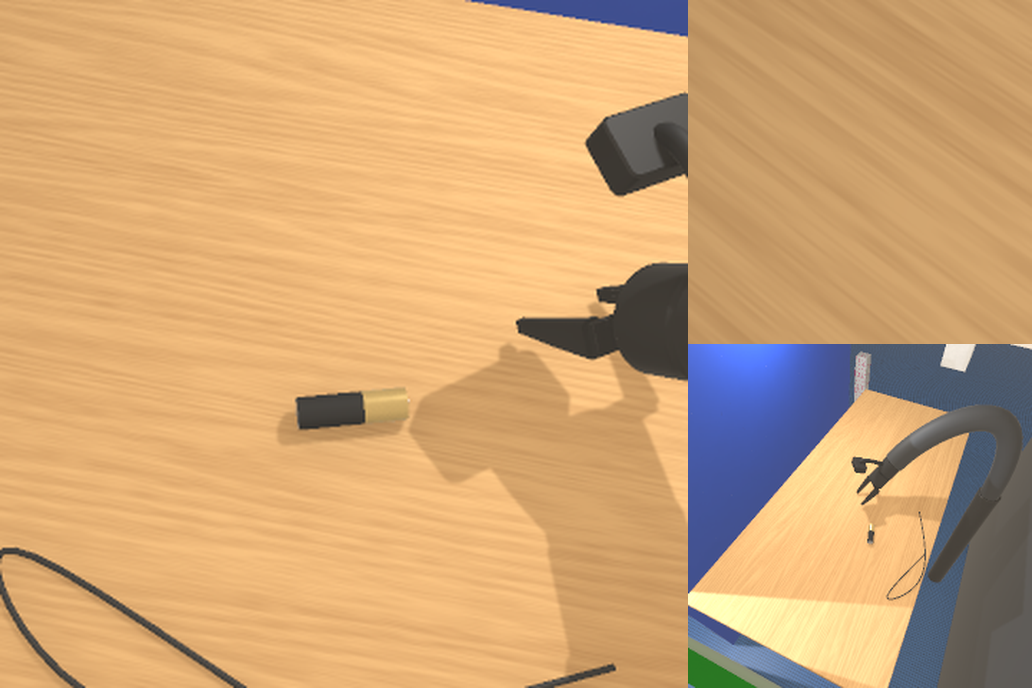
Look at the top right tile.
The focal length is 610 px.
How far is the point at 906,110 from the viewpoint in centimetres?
16.7

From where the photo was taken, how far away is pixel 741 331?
157 mm

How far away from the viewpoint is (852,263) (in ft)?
0.515

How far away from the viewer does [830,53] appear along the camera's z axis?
0.178m

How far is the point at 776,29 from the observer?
183 millimetres
